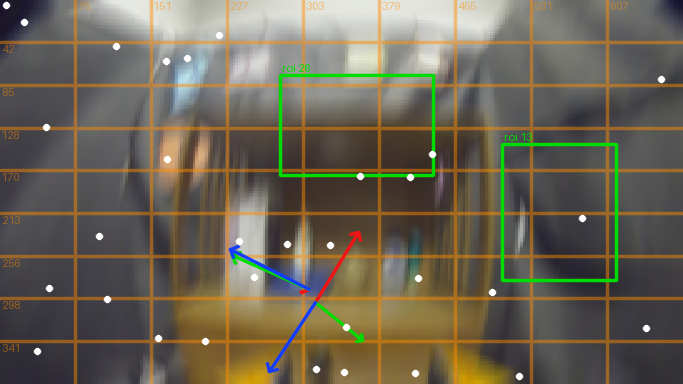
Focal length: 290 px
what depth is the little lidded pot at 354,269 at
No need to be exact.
27 inches
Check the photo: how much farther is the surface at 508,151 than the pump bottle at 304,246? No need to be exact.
12 inches
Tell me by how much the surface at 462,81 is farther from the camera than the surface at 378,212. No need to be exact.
16 inches
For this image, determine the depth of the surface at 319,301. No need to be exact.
20 inches
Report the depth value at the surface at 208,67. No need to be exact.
49 inches
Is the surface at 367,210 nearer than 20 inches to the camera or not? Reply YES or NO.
NO
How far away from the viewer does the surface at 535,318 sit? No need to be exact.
28 inches
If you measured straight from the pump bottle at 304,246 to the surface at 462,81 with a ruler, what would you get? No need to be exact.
44 inches
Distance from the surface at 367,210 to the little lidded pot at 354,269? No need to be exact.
8 inches
